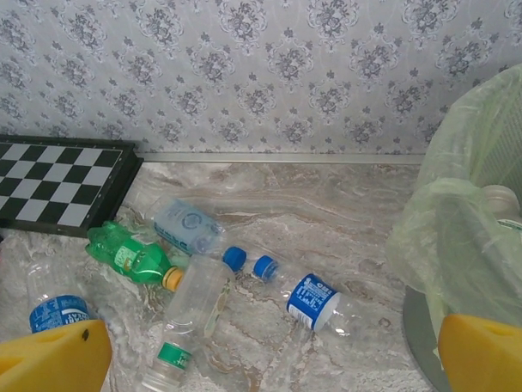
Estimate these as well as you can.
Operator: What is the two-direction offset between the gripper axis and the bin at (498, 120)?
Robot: Right 177 mm, up 22 mm
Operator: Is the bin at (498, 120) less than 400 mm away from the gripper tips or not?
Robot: Yes
